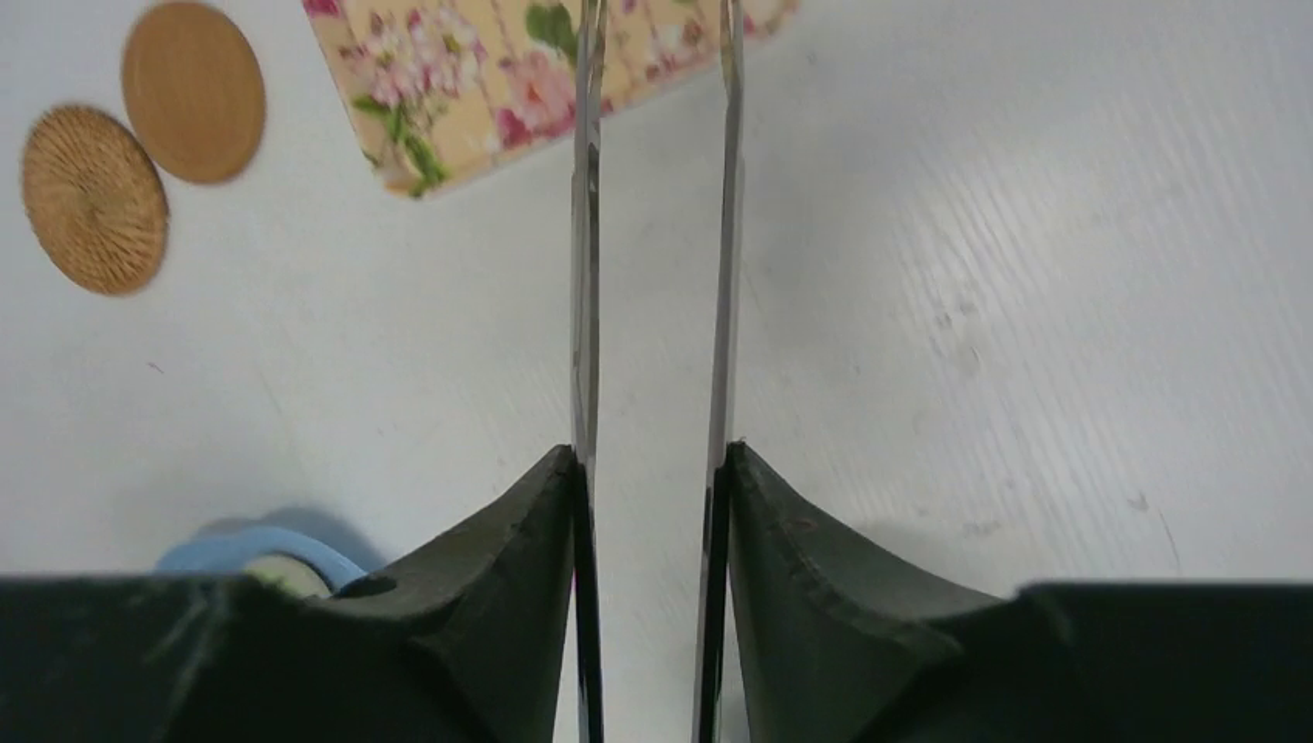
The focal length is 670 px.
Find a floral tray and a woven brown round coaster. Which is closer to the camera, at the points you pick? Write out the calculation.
Floral tray: pixel (452, 68), depth ≈ 30.6 cm
Woven brown round coaster: pixel (93, 192), depth ≈ 38.5 cm
Compare the depths: 30.6 < 38.5
Closer to the camera: floral tray
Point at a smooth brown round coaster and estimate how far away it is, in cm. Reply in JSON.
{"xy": [194, 84], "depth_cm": 34.6}
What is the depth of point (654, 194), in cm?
29.5
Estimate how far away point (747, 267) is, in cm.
29.1
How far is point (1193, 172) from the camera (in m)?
0.236
